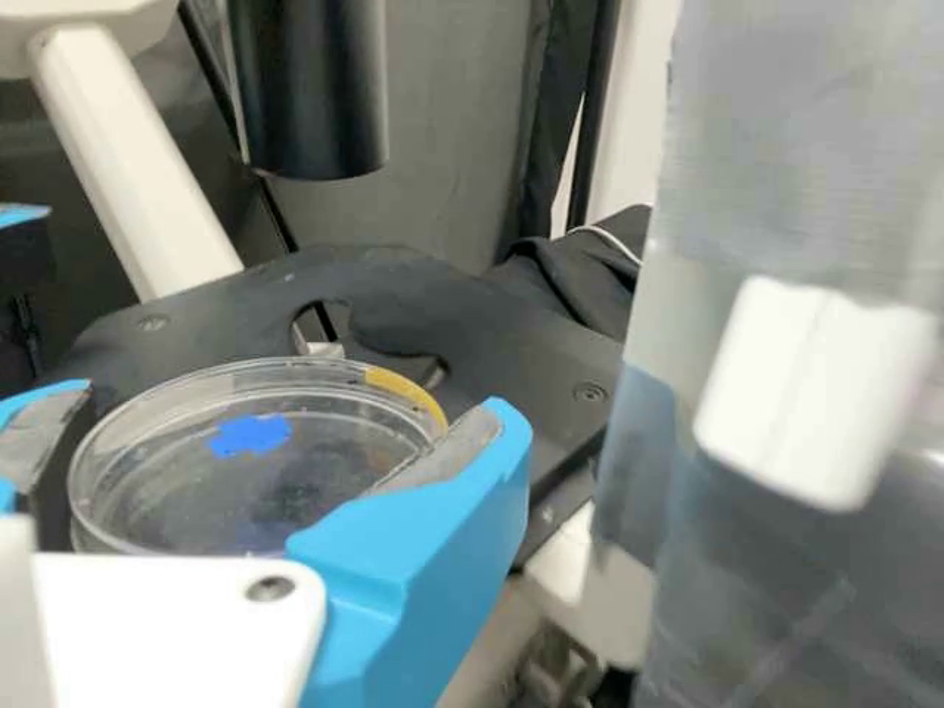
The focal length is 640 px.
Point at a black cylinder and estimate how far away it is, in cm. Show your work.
Pixel: (306, 58)
Endpoints: (235, 89), (385, 89)
Size in the image = 385 − 235 = 150 px
True size ≈ 4.6 cm
Depth = focal length × true size / size in the image = 640 × 4.6 / 150 = 19.6 cm
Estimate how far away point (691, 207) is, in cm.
9.3
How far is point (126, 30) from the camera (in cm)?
35.9
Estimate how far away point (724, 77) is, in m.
0.081
